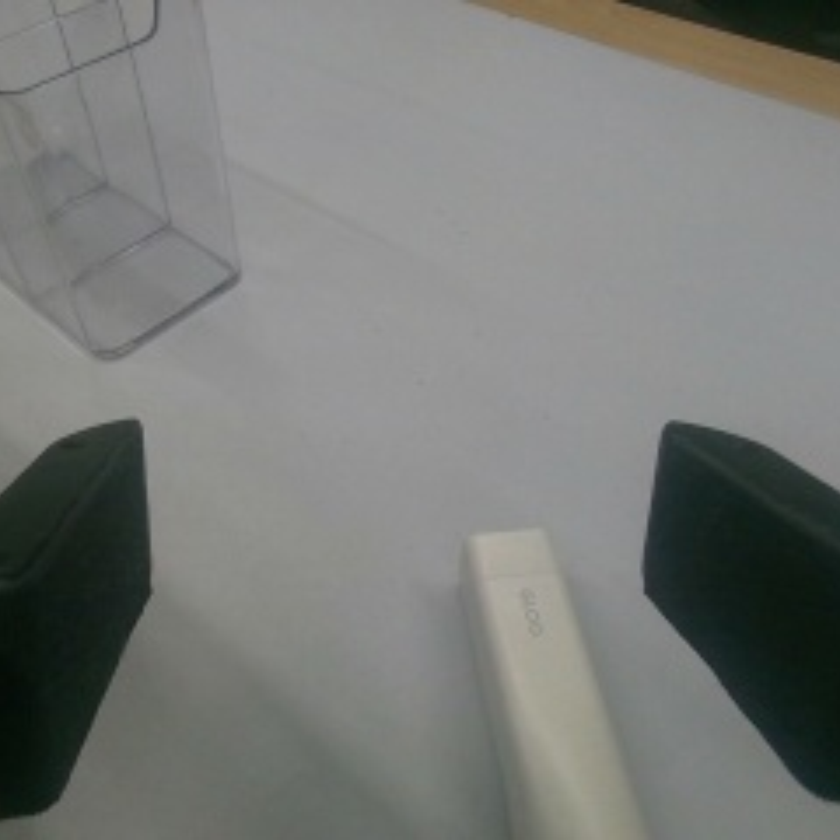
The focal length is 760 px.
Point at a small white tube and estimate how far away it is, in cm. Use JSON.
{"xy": [568, 796], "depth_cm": 13.1}
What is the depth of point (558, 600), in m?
0.16
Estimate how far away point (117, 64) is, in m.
0.18
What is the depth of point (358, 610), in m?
0.18
